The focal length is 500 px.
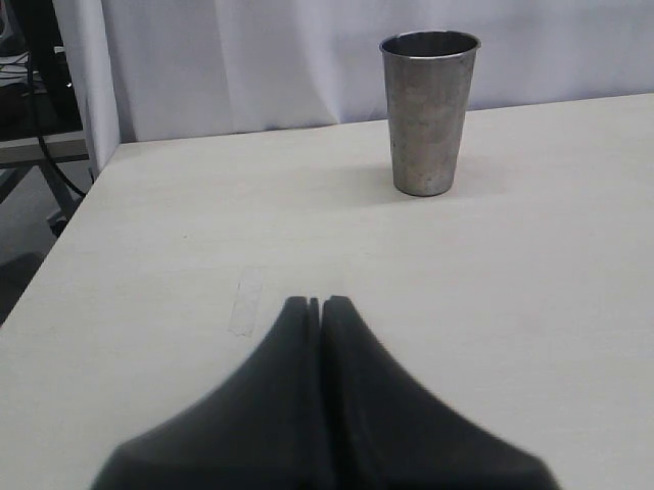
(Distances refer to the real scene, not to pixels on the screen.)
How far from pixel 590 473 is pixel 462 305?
135 mm

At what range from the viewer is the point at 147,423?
0.312 m

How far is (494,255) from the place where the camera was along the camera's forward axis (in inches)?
16.56

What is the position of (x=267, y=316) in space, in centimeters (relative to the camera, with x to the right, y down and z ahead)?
(-4.4, 7.2, 38.0)

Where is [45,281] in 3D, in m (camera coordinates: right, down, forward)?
(-0.243, 0.051, 0.441)

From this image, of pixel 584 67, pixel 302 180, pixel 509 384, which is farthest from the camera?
pixel 584 67

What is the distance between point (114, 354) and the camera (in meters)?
0.362

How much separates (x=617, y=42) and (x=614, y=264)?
40.2 cm

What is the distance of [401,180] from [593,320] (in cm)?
22.3

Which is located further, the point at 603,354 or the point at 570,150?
the point at 570,150

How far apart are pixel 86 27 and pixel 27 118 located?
306mm

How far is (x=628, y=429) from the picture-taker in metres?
0.283

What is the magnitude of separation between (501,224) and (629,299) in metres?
0.122

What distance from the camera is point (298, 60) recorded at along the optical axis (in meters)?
0.637

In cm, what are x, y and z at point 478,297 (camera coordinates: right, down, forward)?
(11.6, 5.7, 38.0)

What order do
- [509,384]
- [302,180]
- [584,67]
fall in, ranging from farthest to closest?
1. [584,67]
2. [302,180]
3. [509,384]

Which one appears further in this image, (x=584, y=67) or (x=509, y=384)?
(x=584, y=67)

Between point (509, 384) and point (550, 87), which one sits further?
point (550, 87)

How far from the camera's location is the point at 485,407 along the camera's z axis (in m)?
0.301

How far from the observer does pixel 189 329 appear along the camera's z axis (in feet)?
1.237

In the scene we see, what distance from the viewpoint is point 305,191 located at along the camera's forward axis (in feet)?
1.759

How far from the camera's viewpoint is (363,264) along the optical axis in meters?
0.424

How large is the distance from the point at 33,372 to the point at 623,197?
518 mm
